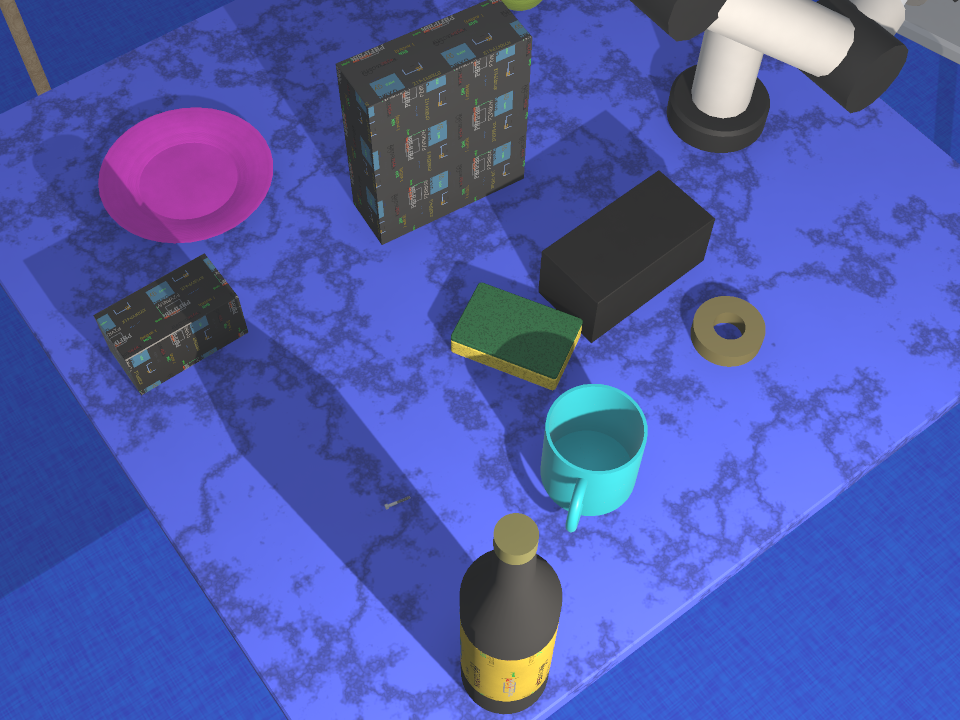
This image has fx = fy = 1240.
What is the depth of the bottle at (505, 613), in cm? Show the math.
Physical span ≈ 7.2 cm
Opposite edges: (460, 613), (559, 613)
Apparent span = 559 − 460 = 99 px
Distance = focal length × physical span / apparent span = 1240 × 7.2 / 99 = 90.2 cm
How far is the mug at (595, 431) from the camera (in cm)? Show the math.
Physical span ≈ 12.2 cm
Opposite edges: (586, 515), (601, 384)
Apparent span = √((601 − 586)² + (515 − 384)²) = 132 px
Distance = focal length × physical span / apparent span = 1240 × 12.2 / 132 = 114.6 cm
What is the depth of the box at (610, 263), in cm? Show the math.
Physical span ≈ 17.6 cm
Opposite edges: (553, 306), (695, 202)
Apparent span = √((695 − 553)² + (306 − 202)²) = 176 px
Distance = focal length × physical span / apparent span = 1240 × 17.6 / 176 = 124.0 cm
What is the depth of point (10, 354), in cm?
213.6
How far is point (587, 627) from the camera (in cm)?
109.3
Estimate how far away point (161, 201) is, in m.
1.325
